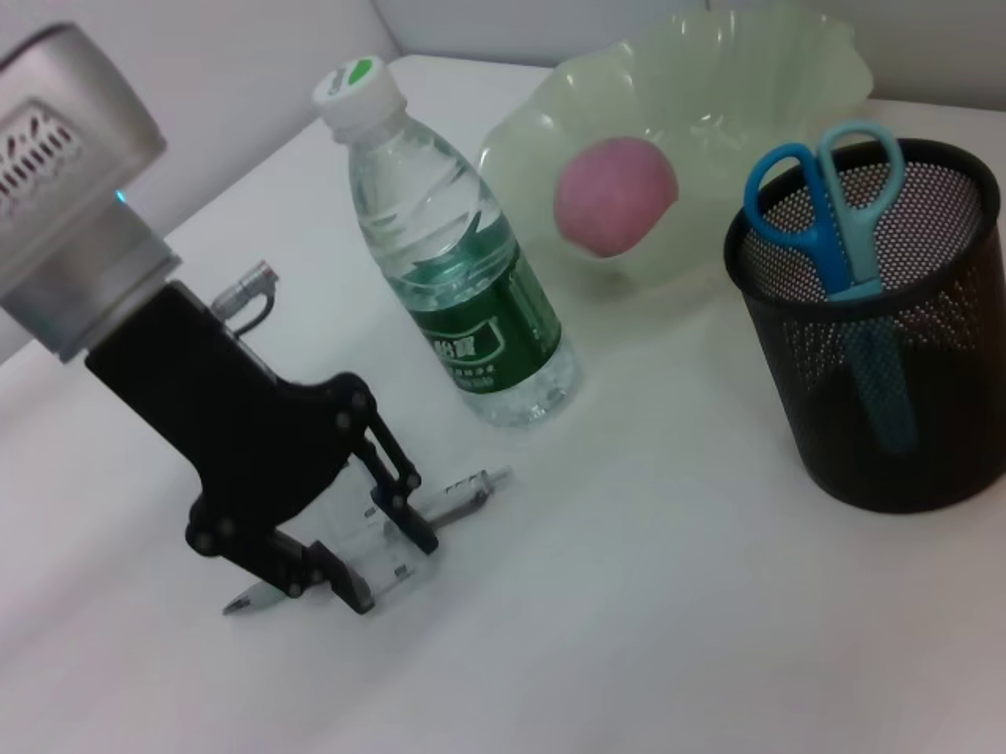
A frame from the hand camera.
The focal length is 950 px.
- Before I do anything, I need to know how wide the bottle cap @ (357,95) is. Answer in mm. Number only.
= 30
